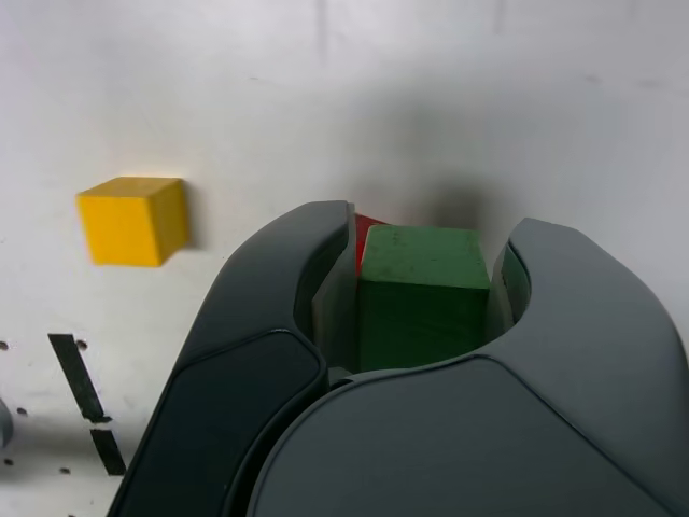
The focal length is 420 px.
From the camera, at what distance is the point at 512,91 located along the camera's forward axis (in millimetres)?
215

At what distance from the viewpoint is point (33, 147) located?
9.91 inches

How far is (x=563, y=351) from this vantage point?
0.067 metres

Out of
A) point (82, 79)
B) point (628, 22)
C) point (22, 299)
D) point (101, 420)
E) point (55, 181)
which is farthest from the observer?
point (101, 420)

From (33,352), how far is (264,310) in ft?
1.088

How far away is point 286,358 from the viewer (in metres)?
0.072

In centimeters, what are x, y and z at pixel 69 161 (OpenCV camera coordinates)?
(-16.5, -6.0, 25.3)

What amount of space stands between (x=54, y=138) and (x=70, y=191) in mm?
32

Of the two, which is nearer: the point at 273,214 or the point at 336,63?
the point at 336,63

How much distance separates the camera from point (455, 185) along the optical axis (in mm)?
239

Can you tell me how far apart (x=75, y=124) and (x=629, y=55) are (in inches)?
11.79

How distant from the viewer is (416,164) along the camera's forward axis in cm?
23.6

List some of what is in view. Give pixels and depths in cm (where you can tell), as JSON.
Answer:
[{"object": "yellow cube", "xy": [134, 220], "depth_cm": 22.5}, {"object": "green cube", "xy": [420, 292]}]

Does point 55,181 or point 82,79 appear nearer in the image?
point 82,79

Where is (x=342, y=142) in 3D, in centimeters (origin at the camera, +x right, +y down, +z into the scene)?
(0.1, -6.5, 23.5)

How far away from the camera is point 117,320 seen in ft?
0.989

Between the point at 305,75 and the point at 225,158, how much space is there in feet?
0.216

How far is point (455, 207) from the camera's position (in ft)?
0.802
